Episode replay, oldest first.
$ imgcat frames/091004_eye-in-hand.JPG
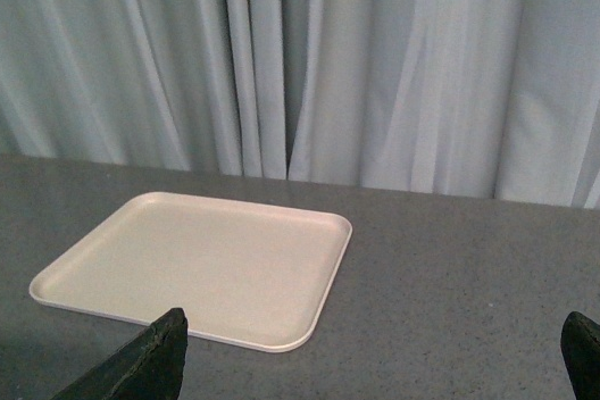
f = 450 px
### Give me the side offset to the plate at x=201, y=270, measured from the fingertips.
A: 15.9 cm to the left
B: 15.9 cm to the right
A: 15.9 cm to the left

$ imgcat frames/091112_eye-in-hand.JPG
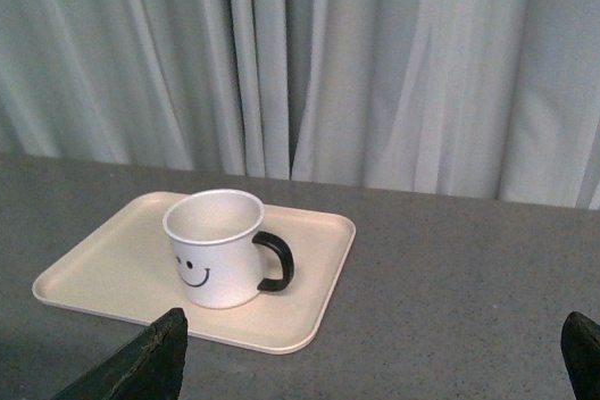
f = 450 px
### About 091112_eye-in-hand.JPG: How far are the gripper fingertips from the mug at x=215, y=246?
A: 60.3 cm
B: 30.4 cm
B: 30.4 cm

